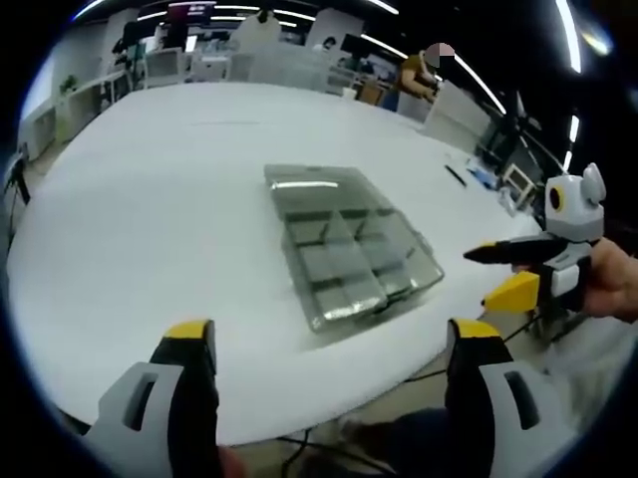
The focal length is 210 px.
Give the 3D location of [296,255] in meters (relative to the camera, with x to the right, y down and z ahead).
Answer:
(-0.028, 0.021, 0.189)

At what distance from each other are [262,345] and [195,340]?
108 millimetres

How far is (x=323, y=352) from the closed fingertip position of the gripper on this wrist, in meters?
0.081

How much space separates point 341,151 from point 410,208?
205 millimetres

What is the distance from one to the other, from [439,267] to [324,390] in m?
0.187

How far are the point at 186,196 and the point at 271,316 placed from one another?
20.2cm

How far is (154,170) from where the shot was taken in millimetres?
256

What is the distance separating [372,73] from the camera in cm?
335.3

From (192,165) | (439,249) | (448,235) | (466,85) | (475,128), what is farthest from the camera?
(466,85)

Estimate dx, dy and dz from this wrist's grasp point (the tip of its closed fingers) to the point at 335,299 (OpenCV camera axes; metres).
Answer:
(0.010, 0.021, 0.093)

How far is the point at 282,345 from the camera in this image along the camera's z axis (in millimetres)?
170

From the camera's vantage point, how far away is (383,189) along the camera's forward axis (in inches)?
15.98

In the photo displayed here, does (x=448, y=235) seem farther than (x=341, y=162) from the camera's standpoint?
No

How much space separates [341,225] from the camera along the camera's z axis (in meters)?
0.223

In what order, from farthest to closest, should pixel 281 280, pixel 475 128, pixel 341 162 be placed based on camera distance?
pixel 475 128, pixel 341 162, pixel 281 280

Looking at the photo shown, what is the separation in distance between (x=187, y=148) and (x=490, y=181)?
4.060 ft

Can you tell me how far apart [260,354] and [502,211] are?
97.0 centimetres

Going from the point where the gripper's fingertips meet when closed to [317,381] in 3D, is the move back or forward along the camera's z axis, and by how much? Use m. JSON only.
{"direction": "forward", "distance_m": 0.030}

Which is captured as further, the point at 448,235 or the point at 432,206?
the point at 432,206

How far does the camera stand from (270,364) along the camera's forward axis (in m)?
0.153

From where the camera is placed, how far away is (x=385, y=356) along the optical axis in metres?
0.187

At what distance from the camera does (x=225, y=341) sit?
0.505 feet

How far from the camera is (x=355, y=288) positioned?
205 mm

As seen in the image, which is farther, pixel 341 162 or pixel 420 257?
pixel 341 162

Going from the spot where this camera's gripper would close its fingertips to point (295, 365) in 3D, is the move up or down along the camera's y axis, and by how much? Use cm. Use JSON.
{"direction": "down", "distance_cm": 6.9}

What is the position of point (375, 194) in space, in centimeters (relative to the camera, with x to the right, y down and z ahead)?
(7.3, -5.7, 32.1)

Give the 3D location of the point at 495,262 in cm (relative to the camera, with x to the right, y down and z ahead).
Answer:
(19.4, 3.6, 18.6)
